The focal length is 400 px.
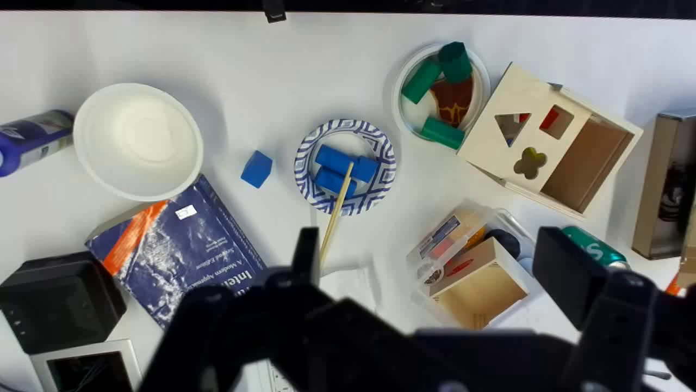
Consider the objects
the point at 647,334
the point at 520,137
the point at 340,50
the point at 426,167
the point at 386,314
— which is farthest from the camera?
the point at 386,314

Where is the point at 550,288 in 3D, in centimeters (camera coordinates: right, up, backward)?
(7.4, -3.4, -14.8)

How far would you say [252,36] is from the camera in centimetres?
53.5

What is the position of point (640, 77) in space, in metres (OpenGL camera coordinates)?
(0.461, 0.190, -0.637)

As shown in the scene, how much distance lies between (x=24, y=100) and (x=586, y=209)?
0.774m

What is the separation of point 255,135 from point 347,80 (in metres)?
0.155

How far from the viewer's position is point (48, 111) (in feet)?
1.689

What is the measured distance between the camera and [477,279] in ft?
2.257

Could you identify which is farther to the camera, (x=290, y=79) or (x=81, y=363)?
(x=81, y=363)

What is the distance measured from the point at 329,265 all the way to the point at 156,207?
28.6 centimetres

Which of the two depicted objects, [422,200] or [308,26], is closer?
[308,26]

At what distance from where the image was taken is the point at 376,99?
58.9 cm

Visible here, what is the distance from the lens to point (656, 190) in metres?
0.684

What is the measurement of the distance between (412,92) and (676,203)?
505 millimetres

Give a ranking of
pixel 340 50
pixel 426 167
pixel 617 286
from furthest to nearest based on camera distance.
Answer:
pixel 426 167
pixel 340 50
pixel 617 286

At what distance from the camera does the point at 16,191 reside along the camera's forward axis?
564mm

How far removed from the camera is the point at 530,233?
71.6 centimetres

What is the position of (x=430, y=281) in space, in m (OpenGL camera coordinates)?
(0.135, -0.145, -0.682)

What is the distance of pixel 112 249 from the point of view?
21.90 inches

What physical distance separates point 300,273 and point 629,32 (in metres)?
0.713

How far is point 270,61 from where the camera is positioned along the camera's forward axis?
0.549 meters

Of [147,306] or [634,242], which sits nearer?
[147,306]

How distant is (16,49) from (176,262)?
33.6 cm
